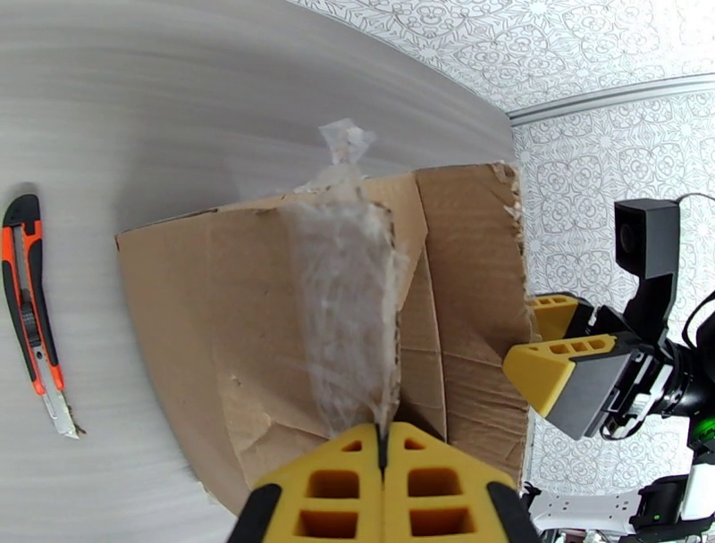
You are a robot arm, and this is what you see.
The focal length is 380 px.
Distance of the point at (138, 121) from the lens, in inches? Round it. About 10 inches.
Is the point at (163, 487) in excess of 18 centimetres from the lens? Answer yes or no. yes
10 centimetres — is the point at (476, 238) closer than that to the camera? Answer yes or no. no
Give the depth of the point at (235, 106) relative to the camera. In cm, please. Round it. Maybe 32 centimetres.
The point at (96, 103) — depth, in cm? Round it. Estimated at 22 centimetres.
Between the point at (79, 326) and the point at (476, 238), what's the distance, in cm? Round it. approx 29 centimetres
